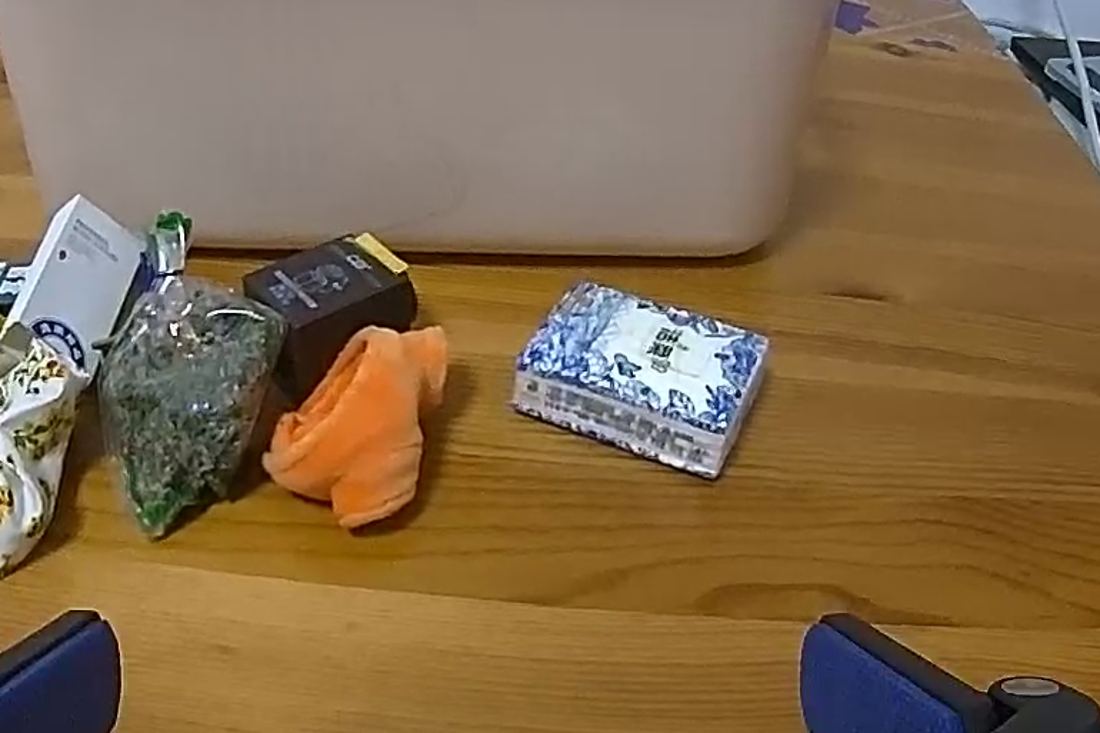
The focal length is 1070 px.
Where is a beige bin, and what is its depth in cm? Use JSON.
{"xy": [413, 33], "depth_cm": 31.2}
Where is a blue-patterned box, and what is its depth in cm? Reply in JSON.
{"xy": [660, 382], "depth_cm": 29.9}
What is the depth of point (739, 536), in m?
0.286
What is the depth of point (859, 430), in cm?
32.0
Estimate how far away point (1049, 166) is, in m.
0.472
